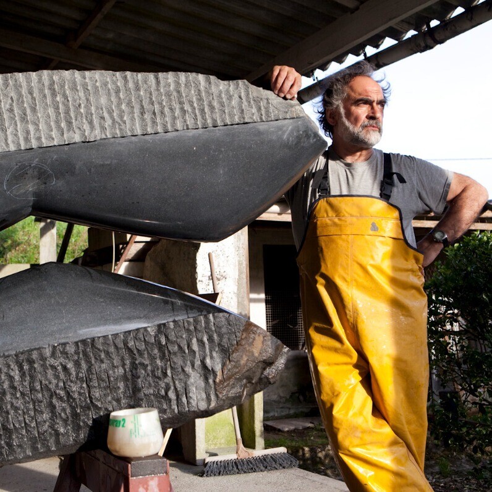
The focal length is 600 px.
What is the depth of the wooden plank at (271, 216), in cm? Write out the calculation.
Opposite edges: (257, 218), (291, 218)
Physical size ≈ 30.0 cm
Size in pixels = 291 − 257 = 34 px
Distance from the camera = focal length × physical size ÷ size in pixels = 600 × 30.0 ÷ 34 = 529.4 cm
